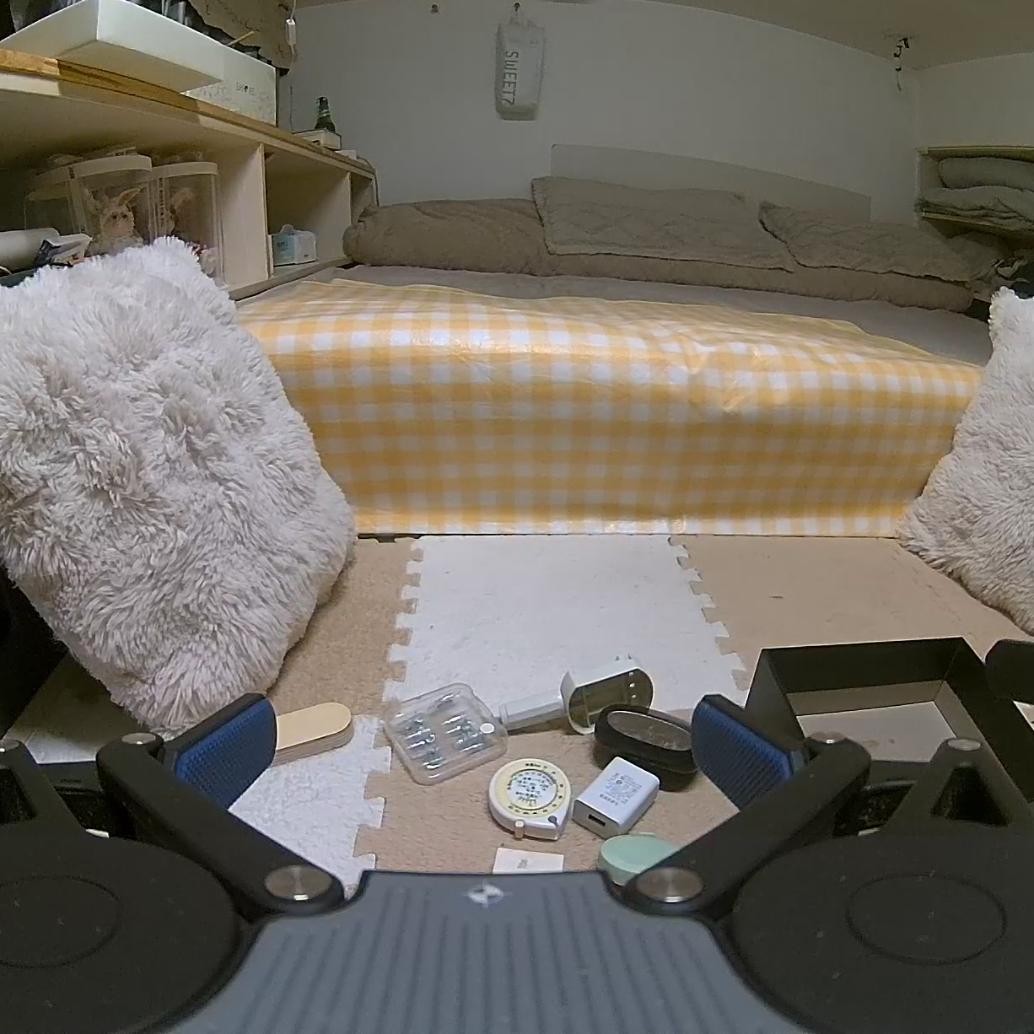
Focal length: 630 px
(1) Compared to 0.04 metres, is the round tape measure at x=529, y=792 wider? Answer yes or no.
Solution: yes
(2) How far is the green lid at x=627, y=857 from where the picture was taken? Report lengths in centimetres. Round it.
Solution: 32 centimetres
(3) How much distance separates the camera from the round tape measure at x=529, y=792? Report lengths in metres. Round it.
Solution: 0.37 metres
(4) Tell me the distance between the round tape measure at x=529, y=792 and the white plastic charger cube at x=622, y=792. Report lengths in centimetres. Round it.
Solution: 6 centimetres
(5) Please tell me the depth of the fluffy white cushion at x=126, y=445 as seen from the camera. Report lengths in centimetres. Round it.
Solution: 36 centimetres
